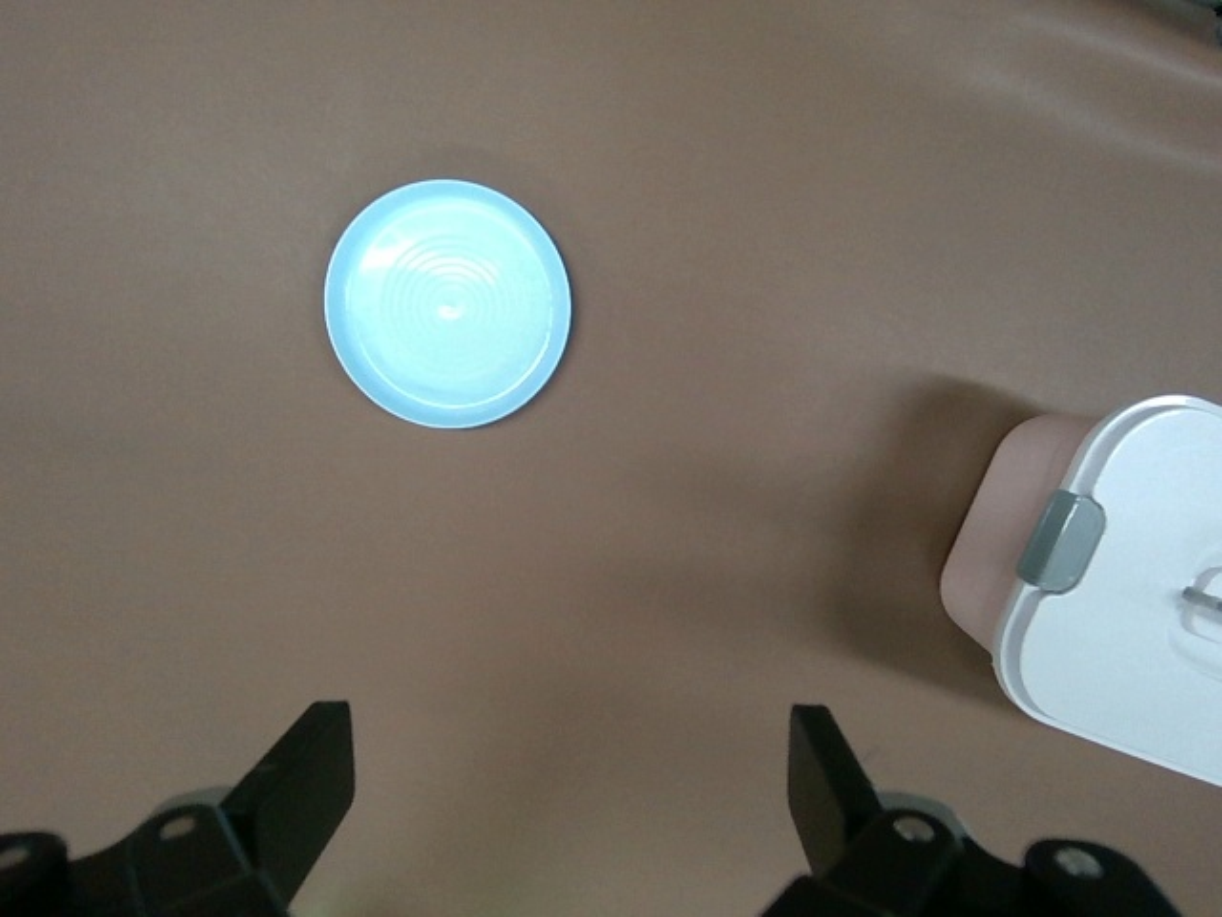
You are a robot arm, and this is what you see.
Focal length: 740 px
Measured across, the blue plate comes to 18.3 centimetres.
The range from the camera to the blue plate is 56.6 centimetres.
